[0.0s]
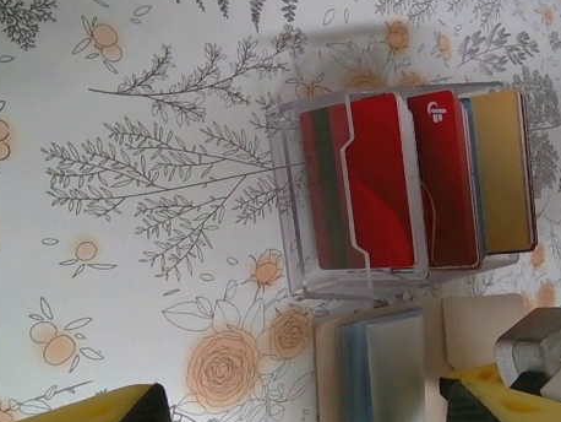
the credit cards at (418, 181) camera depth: 24 centimeters
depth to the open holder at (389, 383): 28 centimeters
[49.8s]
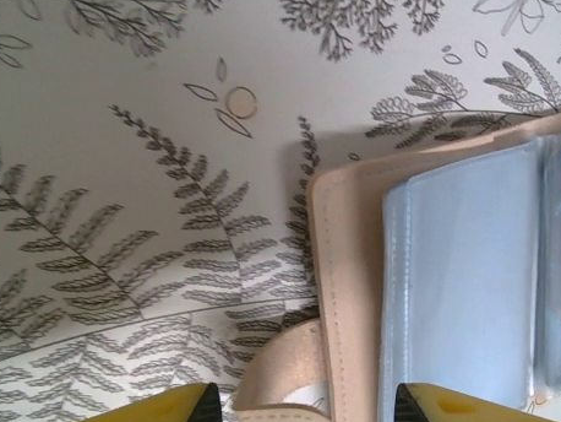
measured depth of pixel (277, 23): 11 centimeters
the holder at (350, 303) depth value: 13 centimeters
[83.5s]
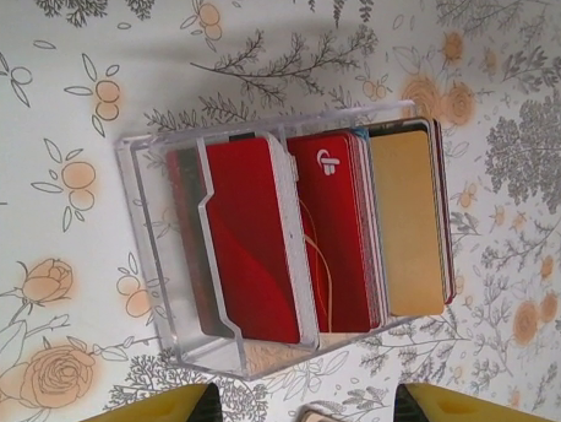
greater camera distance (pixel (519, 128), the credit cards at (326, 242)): pixel (519, 128)
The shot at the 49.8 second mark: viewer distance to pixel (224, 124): 11 centimeters
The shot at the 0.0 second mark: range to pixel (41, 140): 20 centimeters
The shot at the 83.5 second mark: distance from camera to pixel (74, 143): 20 centimeters
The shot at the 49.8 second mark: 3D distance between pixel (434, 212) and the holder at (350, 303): 3 centimeters
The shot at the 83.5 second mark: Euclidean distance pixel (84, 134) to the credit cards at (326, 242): 11 centimeters
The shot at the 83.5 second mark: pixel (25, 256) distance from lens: 19 centimeters
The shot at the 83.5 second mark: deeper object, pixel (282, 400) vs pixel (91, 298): pixel (282, 400)
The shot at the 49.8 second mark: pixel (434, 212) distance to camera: 12 centimeters
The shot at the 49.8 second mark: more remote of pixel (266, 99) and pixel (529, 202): pixel (529, 202)
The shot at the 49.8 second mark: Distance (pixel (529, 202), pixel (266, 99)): 9 centimeters
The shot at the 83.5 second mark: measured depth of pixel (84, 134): 20 centimeters
